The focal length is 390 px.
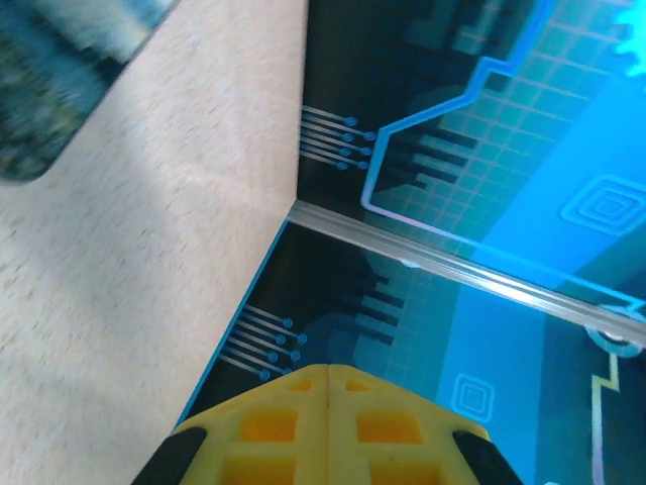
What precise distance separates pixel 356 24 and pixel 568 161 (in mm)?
385

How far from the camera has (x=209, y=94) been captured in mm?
371

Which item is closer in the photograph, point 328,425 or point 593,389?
point 328,425

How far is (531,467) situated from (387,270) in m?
0.452

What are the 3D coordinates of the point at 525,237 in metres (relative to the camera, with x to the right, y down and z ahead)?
(0.398, -0.008, 0.768)

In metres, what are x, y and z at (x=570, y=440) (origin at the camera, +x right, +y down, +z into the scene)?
(0.461, 0.368, 0.723)

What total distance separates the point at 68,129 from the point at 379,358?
727mm

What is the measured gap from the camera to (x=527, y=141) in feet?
1.989

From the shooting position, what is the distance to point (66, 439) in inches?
13.43

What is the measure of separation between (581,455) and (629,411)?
5.73 inches

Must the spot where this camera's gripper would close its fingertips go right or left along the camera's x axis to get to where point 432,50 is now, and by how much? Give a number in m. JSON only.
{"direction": "right", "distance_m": 0.152}

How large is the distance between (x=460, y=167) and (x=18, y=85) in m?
0.668

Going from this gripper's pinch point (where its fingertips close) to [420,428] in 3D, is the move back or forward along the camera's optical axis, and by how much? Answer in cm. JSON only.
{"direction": "back", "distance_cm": 2.8}

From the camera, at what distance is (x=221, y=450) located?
57 mm

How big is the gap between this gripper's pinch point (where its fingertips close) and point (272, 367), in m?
0.701

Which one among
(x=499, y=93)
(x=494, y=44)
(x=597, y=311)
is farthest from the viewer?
(x=597, y=311)

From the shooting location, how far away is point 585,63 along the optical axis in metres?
0.492

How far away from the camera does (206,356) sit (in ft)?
2.140

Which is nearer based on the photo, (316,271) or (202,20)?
(202,20)

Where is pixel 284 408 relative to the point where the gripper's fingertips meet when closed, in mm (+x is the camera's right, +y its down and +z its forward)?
(-8, -5, -24)

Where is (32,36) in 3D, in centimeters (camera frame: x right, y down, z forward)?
(-8.7, -6.1, 11.6)

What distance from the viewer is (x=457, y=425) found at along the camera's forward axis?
6.3cm

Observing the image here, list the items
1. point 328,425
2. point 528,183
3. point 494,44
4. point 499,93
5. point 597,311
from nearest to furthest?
point 328,425 < point 494,44 < point 499,93 < point 528,183 < point 597,311

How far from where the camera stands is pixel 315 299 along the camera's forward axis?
84.0 cm

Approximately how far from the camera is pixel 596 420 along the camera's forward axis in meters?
0.744

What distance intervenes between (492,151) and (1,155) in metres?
0.655

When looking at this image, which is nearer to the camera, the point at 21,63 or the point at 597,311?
the point at 21,63
